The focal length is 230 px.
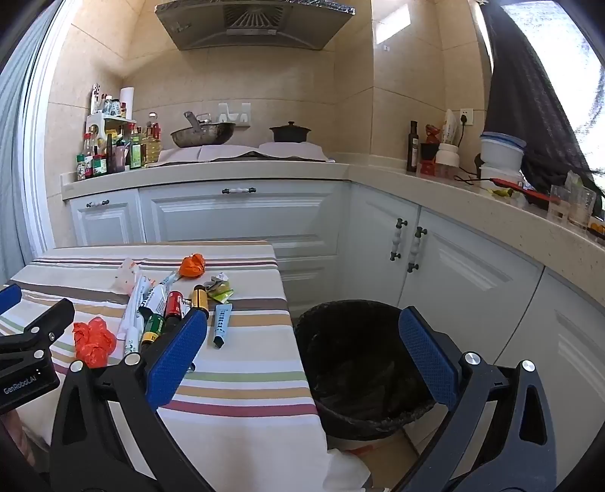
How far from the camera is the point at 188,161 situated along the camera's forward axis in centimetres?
73.3

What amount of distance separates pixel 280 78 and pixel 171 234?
41.47 inches

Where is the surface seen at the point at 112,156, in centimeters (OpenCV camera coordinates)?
(-78.2, -35.9, 66.0)

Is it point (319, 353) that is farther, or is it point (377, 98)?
point (377, 98)

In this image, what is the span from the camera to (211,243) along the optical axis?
0.530 m

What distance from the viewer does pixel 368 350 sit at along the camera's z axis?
445 mm

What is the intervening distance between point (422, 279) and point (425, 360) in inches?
19.75

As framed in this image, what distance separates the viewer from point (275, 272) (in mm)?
416

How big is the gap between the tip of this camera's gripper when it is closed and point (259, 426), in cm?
12.7

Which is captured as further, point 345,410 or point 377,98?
point 377,98

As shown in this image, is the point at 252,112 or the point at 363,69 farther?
the point at 252,112

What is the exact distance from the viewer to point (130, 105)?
84.9cm

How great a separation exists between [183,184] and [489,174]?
1.045m

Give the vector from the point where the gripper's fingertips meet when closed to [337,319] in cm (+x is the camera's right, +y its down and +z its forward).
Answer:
(6.5, 11.2, 31.3)

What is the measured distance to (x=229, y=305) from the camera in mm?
307

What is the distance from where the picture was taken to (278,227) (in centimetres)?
87.3

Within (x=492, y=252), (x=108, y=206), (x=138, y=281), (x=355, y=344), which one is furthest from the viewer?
(x=108, y=206)

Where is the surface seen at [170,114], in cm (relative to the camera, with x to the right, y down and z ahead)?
(-77.2, -75.0, 103.6)

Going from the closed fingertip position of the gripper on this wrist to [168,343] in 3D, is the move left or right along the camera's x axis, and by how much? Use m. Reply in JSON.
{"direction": "left", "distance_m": 0.054}

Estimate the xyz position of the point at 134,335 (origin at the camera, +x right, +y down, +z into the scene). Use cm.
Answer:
(-20.3, 11.0, 21.1)

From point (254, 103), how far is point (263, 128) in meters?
0.165

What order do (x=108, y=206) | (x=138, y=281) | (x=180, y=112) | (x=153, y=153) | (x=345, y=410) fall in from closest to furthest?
(x=138, y=281) → (x=345, y=410) → (x=108, y=206) → (x=153, y=153) → (x=180, y=112)

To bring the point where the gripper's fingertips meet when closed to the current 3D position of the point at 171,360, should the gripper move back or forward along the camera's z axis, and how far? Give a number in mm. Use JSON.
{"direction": "back", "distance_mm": 58}

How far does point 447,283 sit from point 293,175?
59.8 centimetres

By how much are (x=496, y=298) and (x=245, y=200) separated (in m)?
0.787

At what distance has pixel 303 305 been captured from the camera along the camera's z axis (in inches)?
41.16

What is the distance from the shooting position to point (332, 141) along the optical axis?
1298mm
